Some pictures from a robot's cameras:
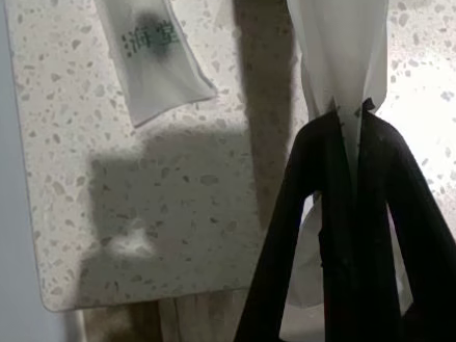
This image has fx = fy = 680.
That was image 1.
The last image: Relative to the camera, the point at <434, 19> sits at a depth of 265 millimetres.
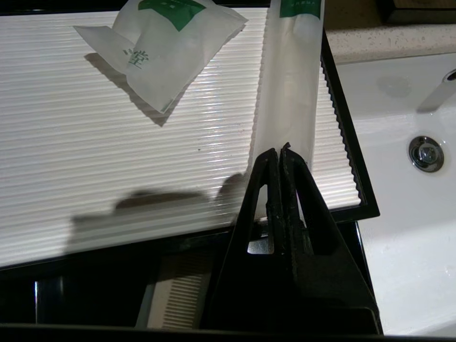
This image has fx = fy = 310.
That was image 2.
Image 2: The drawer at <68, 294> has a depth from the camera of 202 millimetres.
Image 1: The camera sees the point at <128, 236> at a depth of 283 millimetres.
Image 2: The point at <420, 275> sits 361 millimetres from the camera.
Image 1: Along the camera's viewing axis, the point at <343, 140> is 123 millimetres out.
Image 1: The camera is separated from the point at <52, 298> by 287 millimetres.
